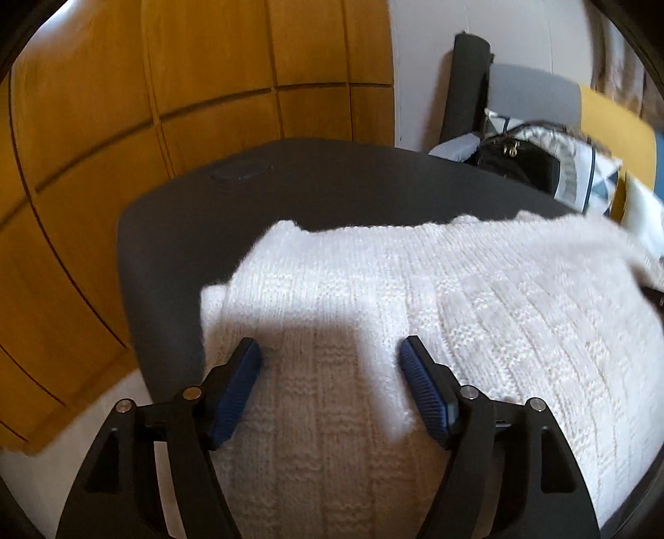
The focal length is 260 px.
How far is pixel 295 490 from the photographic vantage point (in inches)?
2.57

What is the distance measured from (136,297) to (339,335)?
22.8 cm

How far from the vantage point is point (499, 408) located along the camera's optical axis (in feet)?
0.212

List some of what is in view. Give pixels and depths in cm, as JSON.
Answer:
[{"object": "fluffy white chunky-knit sweater", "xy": [415, 299], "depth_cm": 12.6}]

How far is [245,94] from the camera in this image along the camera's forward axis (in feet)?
1.918

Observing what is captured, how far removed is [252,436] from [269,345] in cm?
4.3

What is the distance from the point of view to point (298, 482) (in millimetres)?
68

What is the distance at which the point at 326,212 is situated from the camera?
285 mm

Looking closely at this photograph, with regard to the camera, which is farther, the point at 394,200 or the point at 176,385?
the point at 394,200

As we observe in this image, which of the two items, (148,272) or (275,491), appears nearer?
(275,491)

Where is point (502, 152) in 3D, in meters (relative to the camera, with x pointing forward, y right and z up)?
(0.565, 0.522, 0.381)

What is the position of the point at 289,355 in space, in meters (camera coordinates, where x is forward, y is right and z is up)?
(0.108, -0.017, -0.033)

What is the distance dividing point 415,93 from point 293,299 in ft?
4.619

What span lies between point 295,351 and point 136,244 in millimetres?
339

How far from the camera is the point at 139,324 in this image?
0.188m

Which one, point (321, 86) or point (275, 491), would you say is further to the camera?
point (321, 86)

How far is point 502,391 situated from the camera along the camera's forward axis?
8.1cm

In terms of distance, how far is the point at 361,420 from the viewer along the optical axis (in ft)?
0.279
